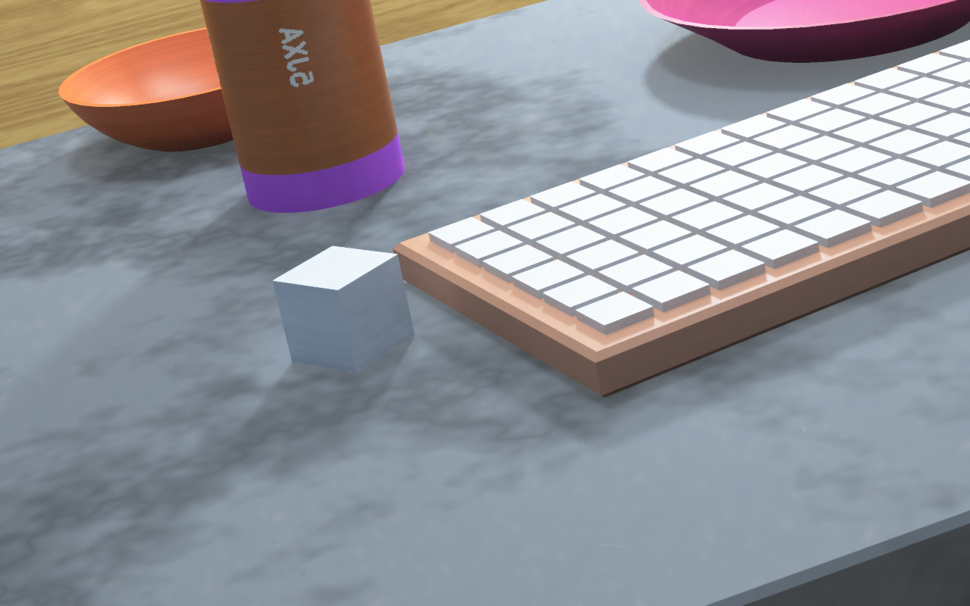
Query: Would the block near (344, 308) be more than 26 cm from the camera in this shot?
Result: Yes.
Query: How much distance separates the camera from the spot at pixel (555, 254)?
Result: ~62.2 cm.
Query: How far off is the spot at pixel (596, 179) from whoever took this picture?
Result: ~67.4 cm.
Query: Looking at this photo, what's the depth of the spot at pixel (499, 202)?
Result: ~72.2 cm.
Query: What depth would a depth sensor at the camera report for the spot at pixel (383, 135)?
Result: ~75.6 cm.
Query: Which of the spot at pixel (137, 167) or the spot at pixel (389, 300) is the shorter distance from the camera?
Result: The spot at pixel (389, 300).
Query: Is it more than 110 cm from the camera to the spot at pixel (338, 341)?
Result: No.
